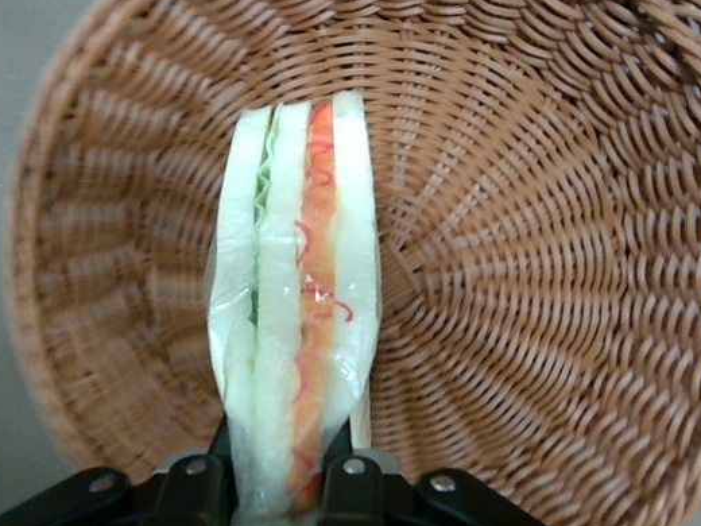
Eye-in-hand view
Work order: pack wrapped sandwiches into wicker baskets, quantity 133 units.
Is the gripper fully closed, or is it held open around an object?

The gripper is held partly open around an object.

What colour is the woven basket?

The woven basket is brown.

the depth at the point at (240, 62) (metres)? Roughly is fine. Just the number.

0.22

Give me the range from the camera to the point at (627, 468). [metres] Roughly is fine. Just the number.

0.22

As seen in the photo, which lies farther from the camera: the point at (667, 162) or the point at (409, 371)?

point at (409, 371)

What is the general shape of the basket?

Round and bowl-like

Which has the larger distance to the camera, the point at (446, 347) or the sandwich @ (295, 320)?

point at (446, 347)

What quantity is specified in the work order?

The work order specifies a quantity of 133 units.

